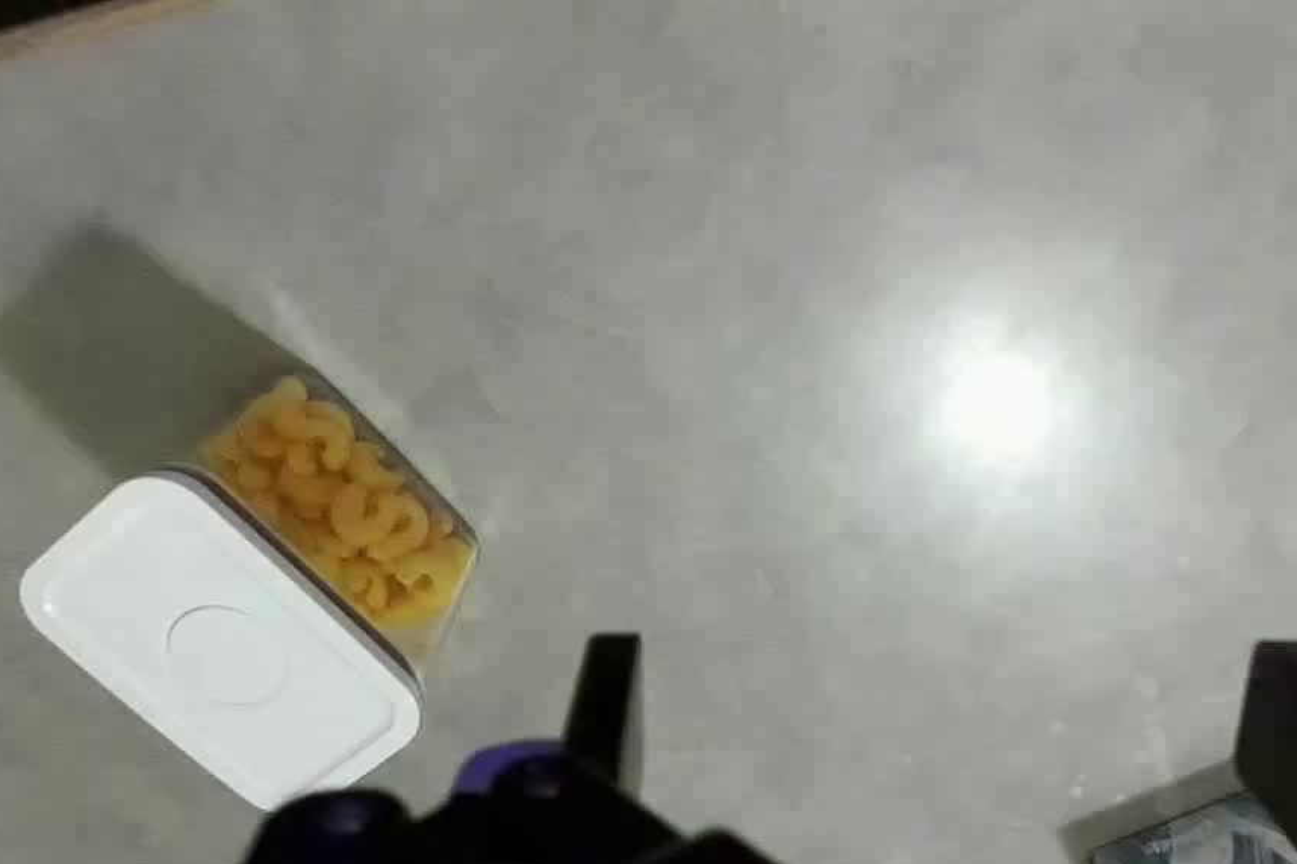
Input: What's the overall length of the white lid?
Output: Estimated 15.8 centimetres.
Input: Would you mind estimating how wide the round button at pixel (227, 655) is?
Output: roughly 5.0 centimetres
